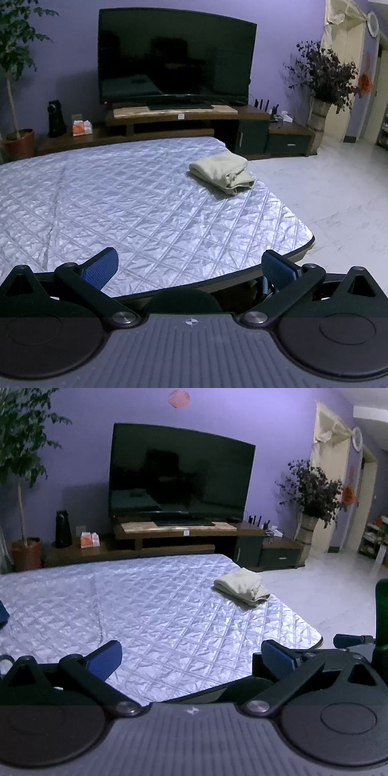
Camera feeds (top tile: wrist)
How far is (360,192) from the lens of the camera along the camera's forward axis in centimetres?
138.2

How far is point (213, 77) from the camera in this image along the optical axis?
1247 mm

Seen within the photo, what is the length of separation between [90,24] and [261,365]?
5.132ft

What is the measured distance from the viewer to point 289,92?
166.0cm

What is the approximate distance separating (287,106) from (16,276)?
2.063 meters

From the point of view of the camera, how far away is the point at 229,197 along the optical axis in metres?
0.554

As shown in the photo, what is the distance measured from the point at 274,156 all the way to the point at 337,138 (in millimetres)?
1354

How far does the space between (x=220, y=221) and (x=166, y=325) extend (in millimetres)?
429

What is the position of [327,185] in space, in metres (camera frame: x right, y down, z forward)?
(0.959, -0.072, 1.402)

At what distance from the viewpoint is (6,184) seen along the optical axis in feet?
1.715

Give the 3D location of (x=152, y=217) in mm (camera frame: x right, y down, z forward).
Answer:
(-88, 50, 472)

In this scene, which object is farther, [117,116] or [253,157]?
[253,157]

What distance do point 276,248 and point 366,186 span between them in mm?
1674

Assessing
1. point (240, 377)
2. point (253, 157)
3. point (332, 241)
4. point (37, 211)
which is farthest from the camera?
point (253, 157)

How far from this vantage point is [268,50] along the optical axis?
1.383 meters

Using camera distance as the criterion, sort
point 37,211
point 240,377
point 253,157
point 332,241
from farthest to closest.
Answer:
point 253,157, point 332,241, point 37,211, point 240,377

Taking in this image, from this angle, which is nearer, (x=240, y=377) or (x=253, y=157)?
(x=240, y=377)

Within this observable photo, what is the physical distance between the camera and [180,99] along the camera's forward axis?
127.5 centimetres

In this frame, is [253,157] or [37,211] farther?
[253,157]

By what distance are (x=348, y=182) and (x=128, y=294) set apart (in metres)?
1.794

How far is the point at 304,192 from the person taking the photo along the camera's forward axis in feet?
4.241

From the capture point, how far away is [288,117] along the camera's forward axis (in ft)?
5.550

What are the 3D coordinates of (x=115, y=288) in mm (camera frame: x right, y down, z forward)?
(-128, 152, 322)
